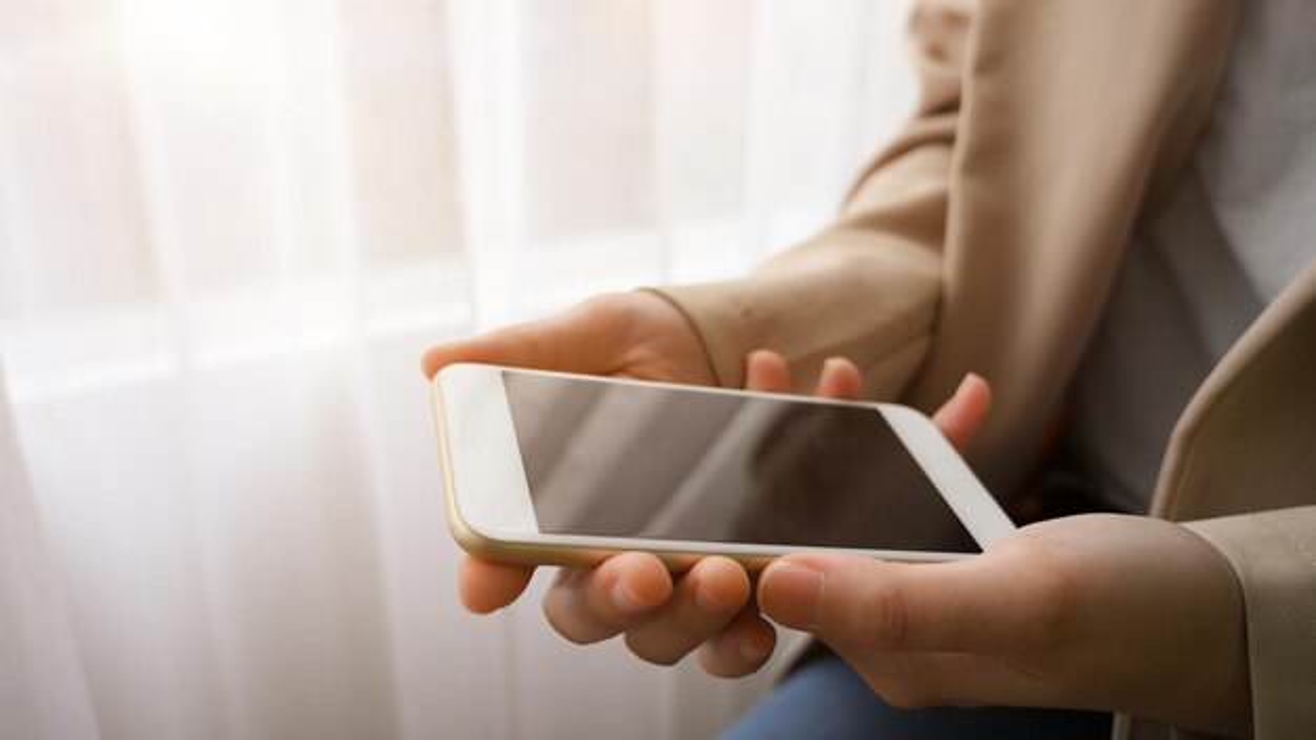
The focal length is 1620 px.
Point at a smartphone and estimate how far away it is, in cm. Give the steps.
Position in the image: (694, 474)
Endpoints: (442, 453), (993, 499)
Apparent size = sqrt((993 - 442)^2 + (499 - 453)^2) = 553 px
Actual size ≈ 13.0 cm
Depth = focal length * actual size / apparent size = 1620 * 13.0 / 553 = 38.1 cm
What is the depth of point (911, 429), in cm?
42.5
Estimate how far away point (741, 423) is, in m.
0.407
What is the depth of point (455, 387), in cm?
38.7
